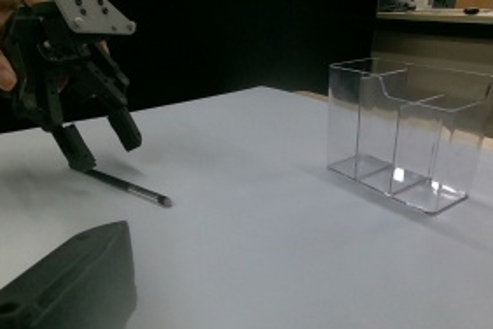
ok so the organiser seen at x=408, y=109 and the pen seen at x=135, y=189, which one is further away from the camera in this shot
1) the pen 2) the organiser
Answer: 1
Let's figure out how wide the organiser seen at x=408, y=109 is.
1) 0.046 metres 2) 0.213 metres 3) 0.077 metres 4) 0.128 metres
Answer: 4
